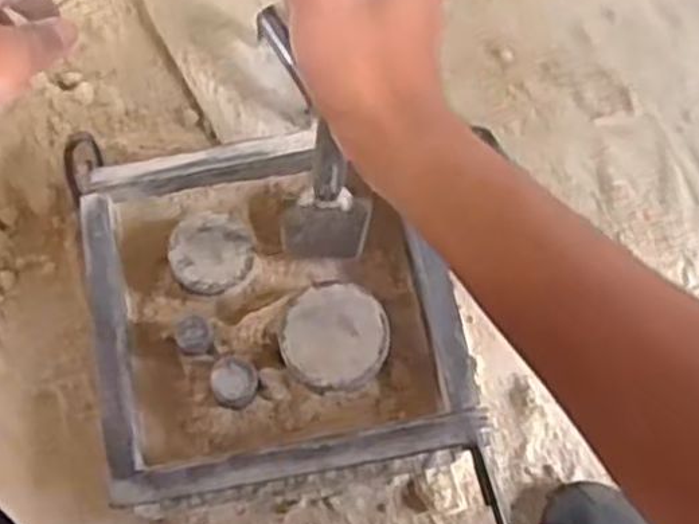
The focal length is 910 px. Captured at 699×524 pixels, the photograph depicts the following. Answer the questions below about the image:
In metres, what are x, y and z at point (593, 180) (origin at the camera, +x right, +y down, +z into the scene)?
(0.205, -0.069, 0.785)

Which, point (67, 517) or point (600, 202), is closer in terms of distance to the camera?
point (67, 517)

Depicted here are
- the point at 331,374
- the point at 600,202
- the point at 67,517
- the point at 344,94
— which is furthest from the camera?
the point at 600,202

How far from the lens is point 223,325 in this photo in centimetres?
62.0

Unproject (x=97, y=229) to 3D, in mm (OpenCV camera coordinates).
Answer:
(-178, -23, 627)

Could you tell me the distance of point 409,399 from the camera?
2.056 ft

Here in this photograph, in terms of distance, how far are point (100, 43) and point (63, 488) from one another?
1.247 ft

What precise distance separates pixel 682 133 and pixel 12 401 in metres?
0.605

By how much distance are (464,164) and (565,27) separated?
1.797 ft

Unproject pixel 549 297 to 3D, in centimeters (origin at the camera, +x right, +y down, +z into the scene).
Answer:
(7.2, 1.3, 33.7)

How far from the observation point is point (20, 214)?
740mm

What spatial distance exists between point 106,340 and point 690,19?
59.7 cm

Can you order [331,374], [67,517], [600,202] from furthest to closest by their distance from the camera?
[600,202], [67,517], [331,374]

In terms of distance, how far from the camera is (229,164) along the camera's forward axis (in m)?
0.645

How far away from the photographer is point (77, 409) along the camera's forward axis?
708 mm

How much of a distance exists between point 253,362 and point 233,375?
0.021m

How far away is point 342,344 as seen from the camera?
1.982ft

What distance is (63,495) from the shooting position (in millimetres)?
681

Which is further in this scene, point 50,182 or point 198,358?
point 50,182

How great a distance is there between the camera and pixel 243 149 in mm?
645

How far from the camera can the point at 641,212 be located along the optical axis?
782 mm

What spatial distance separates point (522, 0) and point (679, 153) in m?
0.195

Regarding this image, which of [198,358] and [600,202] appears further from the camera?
[600,202]
